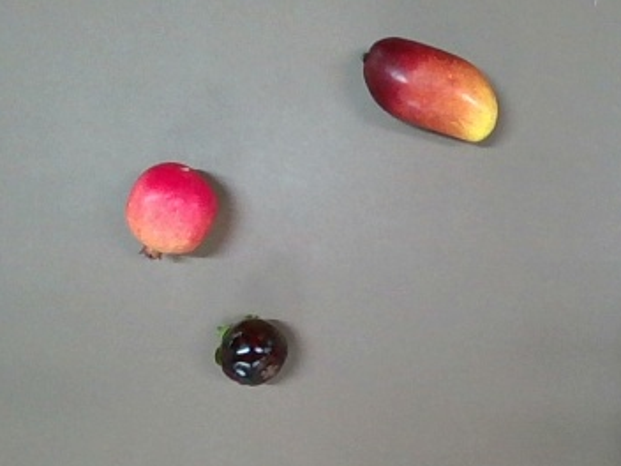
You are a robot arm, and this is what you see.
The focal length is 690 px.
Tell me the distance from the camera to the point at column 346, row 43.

63.5 cm

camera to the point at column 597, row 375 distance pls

58.6 cm

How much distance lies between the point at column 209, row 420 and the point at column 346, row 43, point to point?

37.5 cm

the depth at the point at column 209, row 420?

66.2 cm

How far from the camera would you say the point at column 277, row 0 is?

64.8 cm

